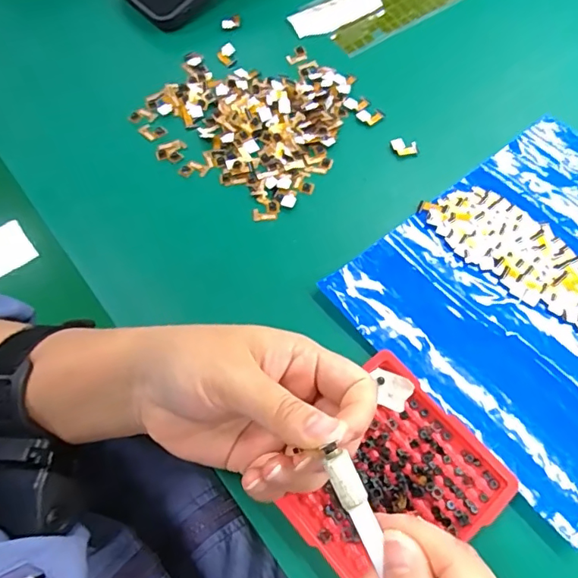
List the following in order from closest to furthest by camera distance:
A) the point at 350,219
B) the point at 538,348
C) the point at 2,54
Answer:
the point at 538,348 < the point at 350,219 < the point at 2,54

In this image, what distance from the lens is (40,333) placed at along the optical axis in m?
0.276

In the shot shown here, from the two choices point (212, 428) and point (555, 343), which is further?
point (555, 343)

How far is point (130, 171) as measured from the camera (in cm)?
36.7

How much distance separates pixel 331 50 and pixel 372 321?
0.806 feet

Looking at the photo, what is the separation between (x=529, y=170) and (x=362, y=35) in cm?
18.4

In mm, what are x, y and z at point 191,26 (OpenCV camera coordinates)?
(-79, -215, 427)

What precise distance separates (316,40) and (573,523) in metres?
0.389

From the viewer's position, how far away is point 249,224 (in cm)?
33.6

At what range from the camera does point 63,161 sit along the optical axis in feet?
1.230

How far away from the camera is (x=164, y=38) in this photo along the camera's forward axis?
0.427 m

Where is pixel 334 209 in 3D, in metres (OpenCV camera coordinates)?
(0.031, -0.053, 0.339)

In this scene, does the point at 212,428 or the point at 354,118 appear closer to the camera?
the point at 212,428

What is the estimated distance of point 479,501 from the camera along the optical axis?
253 mm

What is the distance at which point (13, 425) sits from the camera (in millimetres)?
258

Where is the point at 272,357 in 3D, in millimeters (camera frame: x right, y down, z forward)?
(-7, 31, 229)

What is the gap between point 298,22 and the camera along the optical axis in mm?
427

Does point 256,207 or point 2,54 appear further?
point 2,54

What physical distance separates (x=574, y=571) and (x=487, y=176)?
0.248m

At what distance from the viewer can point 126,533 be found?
0.920 feet

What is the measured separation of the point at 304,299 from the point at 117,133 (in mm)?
191

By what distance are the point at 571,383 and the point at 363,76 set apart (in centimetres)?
27.3

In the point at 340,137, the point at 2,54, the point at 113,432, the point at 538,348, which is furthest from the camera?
the point at 2,54
